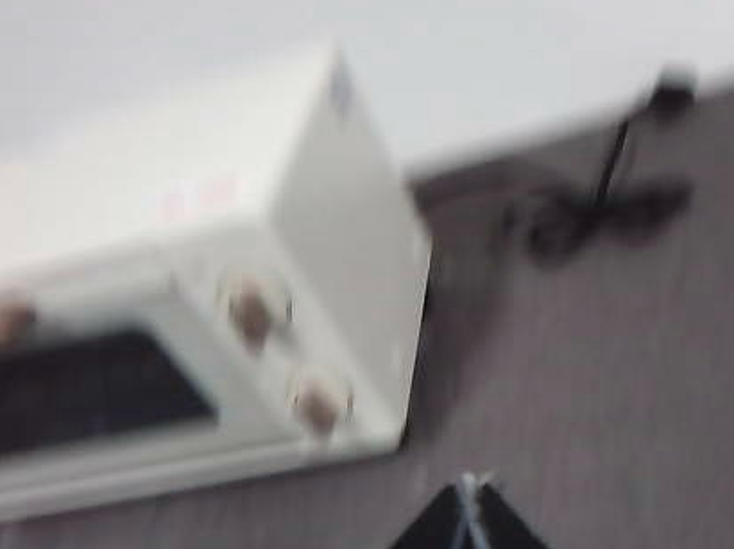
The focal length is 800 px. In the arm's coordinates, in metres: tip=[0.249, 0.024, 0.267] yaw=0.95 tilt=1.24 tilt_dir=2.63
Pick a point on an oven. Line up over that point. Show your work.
Oven: pixel (153, 331)
Going straight down, the gripper lands: below the image
Offset right in the image ≈ -0.208 m
Offset up in the image ≈ 0.243 m
Image right, in the arm's axes = (cos(yaw), sin(yaw)) = (cos(0.95), sin(0.95)) = (0.582, 0.813)
Image up, in the arm's axes = (-sin(yaw), cos(yaw)) = (-0.813, 0.582)
Move = offset right · image right + offset up · image up = -0.208 · (0.582, 0.813) + 0.243 · (-0.813, 0.582) = (-0.319, -0.028) m
New position = tip + move = (0.249, 0.024) + (-0.319, -0.028) = (-0.070, -0.004) m
Length of the move = √((-0.319)² + (-0.028)²) = 0.320 m
Lined up to begin with (within 0.02 m)? 0.320 ≥ 0.02, so no
